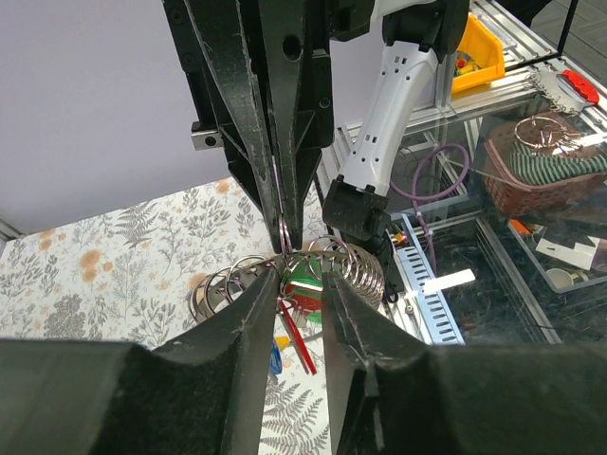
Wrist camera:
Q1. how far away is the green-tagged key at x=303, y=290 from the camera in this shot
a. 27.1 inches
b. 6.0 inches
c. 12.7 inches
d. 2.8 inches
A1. b

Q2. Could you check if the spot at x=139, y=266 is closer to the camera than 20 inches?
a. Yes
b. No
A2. b

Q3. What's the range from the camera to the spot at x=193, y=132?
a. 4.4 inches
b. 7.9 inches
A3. b

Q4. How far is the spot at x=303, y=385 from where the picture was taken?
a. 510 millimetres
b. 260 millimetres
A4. a

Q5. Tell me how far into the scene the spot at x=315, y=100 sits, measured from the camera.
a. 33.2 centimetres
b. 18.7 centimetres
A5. b

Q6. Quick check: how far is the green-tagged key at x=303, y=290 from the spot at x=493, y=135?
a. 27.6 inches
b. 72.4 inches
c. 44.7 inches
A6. a

